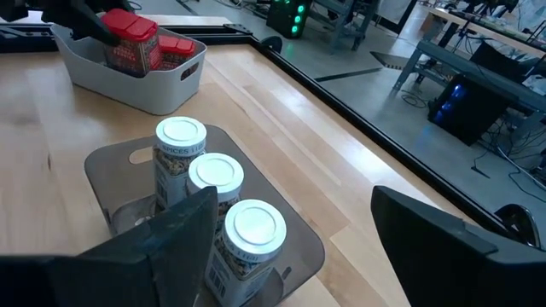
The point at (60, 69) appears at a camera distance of 46.7 centimeters.
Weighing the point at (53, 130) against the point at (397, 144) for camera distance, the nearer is the point at (53, 130).
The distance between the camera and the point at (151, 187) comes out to 31.5 centimeters.
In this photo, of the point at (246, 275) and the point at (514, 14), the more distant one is the point at (514, 14).
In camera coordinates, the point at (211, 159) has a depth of 23.4 centimeters.
